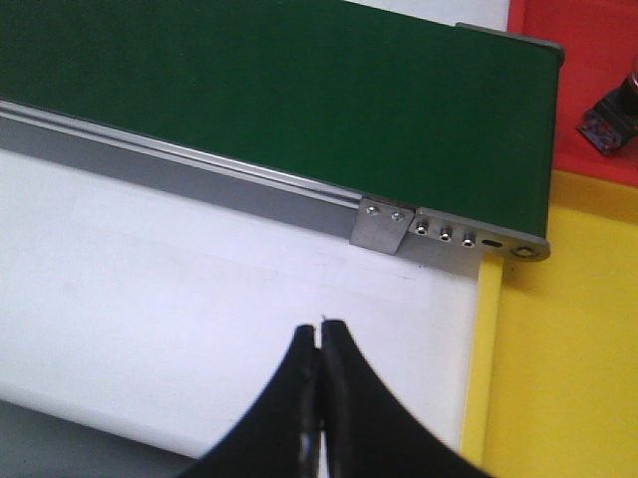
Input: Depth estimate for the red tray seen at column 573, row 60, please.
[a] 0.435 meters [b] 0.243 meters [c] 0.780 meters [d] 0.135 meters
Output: a
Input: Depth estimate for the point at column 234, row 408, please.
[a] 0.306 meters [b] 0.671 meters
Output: a
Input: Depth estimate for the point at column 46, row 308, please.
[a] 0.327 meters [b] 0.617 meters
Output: a
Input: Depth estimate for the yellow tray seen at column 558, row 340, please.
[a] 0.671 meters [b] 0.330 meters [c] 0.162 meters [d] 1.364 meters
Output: b
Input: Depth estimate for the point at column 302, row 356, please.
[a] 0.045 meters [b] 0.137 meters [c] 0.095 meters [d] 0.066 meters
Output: c
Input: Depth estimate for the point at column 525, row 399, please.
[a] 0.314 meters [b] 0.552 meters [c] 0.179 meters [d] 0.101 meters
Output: a
